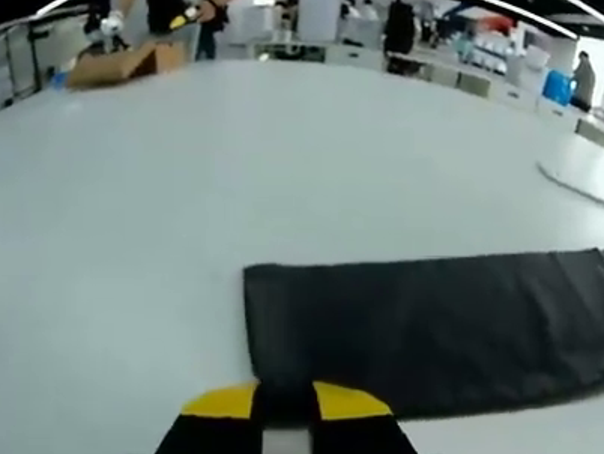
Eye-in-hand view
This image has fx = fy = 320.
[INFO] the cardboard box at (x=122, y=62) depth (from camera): 0.696 m
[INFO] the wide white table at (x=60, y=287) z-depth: 0.160 m
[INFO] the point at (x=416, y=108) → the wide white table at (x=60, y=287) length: 0.600 m
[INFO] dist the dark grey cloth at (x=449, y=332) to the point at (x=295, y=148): 0.254 m
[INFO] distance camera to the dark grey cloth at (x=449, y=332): 0.150 m
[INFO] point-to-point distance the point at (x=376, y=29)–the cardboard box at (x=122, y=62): 1.764 m
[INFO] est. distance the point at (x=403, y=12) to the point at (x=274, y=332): 2.266 m
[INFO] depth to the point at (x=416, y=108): 0.550 m
